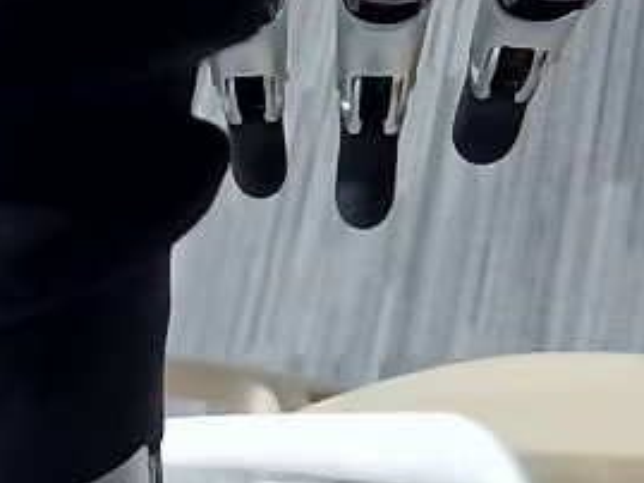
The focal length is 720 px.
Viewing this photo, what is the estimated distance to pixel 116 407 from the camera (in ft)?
0.210

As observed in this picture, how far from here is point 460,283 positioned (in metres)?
0.917

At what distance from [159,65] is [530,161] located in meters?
0.905

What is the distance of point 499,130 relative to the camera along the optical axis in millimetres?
180

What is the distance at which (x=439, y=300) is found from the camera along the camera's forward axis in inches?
36.68

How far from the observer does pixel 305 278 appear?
1.141 m

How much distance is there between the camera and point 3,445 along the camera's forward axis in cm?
5.9

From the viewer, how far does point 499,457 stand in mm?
162

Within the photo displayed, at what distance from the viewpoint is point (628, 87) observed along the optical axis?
2.828ft

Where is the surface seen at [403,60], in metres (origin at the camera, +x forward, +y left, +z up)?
(0.165, -0.017, 0.038)

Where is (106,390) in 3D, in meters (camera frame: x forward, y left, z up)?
(0.062, 0.019, -0.013)

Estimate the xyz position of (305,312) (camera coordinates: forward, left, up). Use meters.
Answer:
(1.111, 0.026, -0.111)

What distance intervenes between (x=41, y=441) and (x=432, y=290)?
2.958 feet

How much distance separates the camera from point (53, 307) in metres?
0.055
